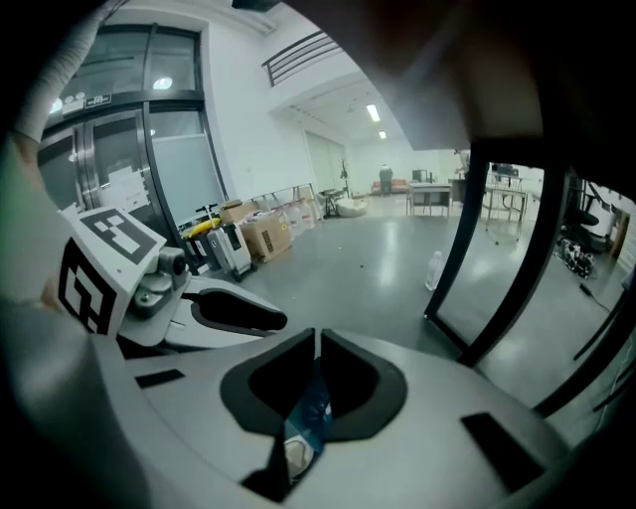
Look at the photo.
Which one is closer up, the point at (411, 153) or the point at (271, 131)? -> point at (271, 131)
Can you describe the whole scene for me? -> This is a fisheye view from a gripper in a large, white-walled room with a shiny grey floor. Glass doors and cardboard boxes are on the left, and tables stand towards the back and right. A dark-framed structure is in the right foreground, and a block with black-and-white square markers is on the left.
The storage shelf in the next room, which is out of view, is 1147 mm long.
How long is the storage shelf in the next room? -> 1147 mm
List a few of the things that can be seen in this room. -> Glass doors, cardboard boxes, tables, ceiling lights, a railing
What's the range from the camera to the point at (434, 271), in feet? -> 2.3
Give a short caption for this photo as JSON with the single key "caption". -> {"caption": "Wide-angle gripper view of a bright indoor space with a grey floor"}
